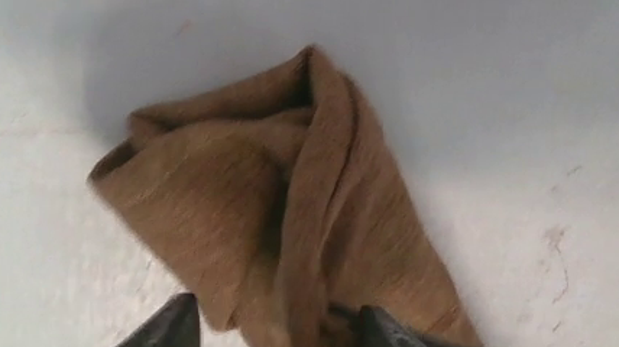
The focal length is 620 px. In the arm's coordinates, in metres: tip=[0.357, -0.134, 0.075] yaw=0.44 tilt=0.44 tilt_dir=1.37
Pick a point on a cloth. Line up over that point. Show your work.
Cloth: at (250, 182)
Going straight down, the gripper lands at: (275, 318)
Offset right in the picture ≈ 0.000 m
Offset up in the picture ≈ 0.024 m
Picture right, in the arm's axes = (cos(yaw), sin(yaw)) = (cos(0.44), sin(0.44)) = (0.905, 0.426)
Picture up, in the arm's axes = (-sin(yaw), cos(yaw)) = (-0.426, 0.905)
Move = offset right · picture right + offset up · picture up = 0.000 · (0.905, 0.426) + 0.024 · (-0.426, 0.905) = (-0.010, 0.022) m
Target = tip + move = (0.357, -0.134) + (-0.010, 0.022) = (0.347, -0.112) m
Length of the move = √((-0.010)² + 0.022²) = 0.024 m
Lined up to begin with (within 0.02 m)? 0.024 ≥ 0.02, so no
